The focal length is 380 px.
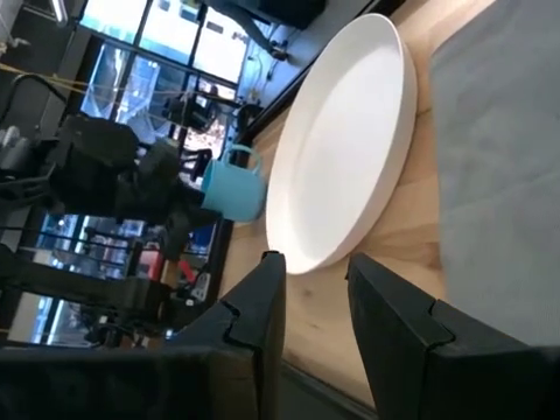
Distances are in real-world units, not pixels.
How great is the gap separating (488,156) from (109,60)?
4.515 m

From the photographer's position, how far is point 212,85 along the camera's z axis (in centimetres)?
434.8

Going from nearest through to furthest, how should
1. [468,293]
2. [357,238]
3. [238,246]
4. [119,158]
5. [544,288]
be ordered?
[544,288]
[468,293]
[357,238]
[119,158]
[238,246]

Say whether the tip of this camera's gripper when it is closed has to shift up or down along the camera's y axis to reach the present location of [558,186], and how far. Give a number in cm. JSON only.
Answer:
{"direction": "up", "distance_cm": 3.0}

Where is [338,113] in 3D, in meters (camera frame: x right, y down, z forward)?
(0.065, -0.106, 0.416)

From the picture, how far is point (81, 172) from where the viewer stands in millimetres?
415

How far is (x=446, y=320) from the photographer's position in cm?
6.7

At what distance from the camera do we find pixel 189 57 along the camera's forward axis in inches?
167.12

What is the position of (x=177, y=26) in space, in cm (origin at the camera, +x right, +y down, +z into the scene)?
(-112.4, -202.9, 421.0)

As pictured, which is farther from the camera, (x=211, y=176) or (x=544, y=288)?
(x=211, y=176)

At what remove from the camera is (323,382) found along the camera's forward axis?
0.938 feet

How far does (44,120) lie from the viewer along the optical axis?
158.10 inches

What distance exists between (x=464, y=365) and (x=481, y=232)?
17.6 cm

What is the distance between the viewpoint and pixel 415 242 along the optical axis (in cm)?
25.3

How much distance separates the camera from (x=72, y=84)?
3.916 metres

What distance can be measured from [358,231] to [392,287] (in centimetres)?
21.0

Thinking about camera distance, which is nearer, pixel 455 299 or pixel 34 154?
pixel 455 299

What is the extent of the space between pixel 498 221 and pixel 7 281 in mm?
666

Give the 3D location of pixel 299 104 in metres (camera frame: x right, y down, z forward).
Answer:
(0.025, -0.134, 0.483)

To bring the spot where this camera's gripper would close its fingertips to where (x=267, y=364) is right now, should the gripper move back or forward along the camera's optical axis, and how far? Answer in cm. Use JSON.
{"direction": "back", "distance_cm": 4.2}

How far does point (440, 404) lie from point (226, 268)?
66.6cm

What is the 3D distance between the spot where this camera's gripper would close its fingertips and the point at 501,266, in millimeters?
128

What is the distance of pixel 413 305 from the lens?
2.91 inches

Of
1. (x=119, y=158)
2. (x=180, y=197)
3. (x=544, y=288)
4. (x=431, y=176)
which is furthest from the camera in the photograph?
(x=180, y=197)

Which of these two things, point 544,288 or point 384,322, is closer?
point 384,322

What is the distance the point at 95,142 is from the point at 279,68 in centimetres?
369.1

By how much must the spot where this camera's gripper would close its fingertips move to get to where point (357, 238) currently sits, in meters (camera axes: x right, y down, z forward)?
(0.047, 0.004, 0.188)
